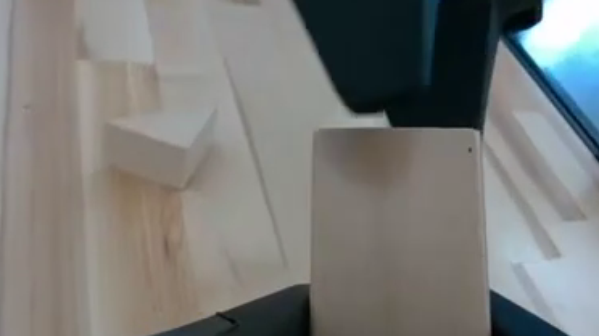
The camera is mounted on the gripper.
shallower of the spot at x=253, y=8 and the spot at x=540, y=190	spot at x=540, y=190
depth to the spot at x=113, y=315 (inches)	8.5
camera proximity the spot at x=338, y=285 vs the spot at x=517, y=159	spot at x=338, y=285
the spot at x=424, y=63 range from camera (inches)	2.9
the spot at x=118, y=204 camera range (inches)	10.1
